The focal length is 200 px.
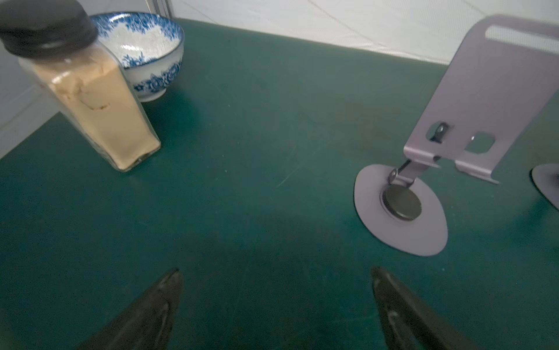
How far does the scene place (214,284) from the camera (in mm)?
136

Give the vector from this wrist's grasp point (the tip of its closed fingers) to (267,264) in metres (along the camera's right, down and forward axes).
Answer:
(-0.006, 0.016, 0.051)

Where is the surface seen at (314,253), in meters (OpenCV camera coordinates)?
(0.030, 0.062, 0.153)

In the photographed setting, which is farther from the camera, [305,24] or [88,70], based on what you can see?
[305,24]

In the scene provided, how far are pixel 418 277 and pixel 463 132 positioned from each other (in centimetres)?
10.3

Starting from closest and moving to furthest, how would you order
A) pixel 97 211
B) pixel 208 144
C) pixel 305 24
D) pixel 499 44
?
pixel 499 44, pixel 97 211, pixel 208 144, pixel 305 24

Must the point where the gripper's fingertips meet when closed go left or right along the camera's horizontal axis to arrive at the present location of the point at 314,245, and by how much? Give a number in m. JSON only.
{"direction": "right", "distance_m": 0.031}

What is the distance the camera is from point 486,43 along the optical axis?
0.11 meters

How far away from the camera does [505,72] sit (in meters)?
0.11

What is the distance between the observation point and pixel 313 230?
0.16 metres

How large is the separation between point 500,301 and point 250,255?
186mm

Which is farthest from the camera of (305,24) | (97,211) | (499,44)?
(305,24)

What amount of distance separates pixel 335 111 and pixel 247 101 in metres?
0.11

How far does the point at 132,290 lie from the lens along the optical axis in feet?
0.42

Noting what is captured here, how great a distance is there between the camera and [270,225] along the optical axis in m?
0.16

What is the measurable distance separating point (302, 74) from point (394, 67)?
0.17 m

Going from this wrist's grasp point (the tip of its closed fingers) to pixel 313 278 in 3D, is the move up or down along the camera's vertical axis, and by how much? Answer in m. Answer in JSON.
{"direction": "down", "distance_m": 0.024}

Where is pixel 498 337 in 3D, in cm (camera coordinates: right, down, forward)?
(14.9, 10.6, 13.2)

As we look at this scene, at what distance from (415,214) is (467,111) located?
8.6 centimetres

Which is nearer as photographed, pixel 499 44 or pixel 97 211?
pixel 499 44

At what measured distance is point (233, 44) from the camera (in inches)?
13.35

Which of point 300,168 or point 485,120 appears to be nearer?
point 485,120

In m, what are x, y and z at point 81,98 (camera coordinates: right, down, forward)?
(-0.124, -0.041, 0.125)

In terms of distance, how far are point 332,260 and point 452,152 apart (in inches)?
4.39

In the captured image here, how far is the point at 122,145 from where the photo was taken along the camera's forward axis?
162 mm

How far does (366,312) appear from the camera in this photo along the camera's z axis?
134 millimetres

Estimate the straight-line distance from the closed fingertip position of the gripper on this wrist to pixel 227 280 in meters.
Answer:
0.06
